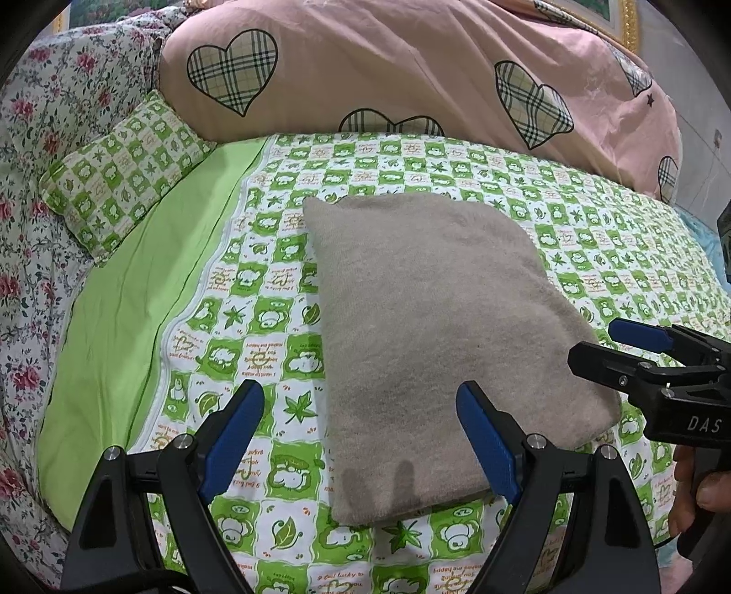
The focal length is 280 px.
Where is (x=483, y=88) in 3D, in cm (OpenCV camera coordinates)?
(23.0, -40.8, 37.2)

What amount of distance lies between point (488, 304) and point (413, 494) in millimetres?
144

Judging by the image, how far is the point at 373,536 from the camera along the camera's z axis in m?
0.14

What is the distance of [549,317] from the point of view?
0.20 meters

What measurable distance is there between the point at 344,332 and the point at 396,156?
1.222 feet

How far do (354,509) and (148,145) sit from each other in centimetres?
62.2

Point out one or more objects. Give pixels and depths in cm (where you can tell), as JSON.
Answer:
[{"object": "small green checked pillow", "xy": [119, 169]}, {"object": "beige knitted garment", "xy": [439, 338], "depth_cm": 18.4}, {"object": "green-and-white checked bed sheet", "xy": [256, 293], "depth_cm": 27.9}]

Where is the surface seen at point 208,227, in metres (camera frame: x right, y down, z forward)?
(-0.217, -0.114, 0.350)

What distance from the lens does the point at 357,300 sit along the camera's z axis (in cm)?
20.1

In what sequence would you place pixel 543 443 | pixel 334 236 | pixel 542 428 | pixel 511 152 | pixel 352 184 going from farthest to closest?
pixel 511 152, pixel 352 184, pixel 334 236, pixel 542 428, pixel 543 443

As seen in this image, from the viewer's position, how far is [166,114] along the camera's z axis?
1.223 ft

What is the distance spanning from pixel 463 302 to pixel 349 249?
10.3 centimetres

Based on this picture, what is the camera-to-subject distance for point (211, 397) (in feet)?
0.66

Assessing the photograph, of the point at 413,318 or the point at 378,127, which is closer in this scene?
the point at 413,318

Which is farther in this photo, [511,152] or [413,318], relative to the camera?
[511,152]

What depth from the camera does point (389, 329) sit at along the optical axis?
187 millimetres

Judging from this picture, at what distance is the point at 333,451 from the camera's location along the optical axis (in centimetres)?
15.9

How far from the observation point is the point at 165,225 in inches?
14.20
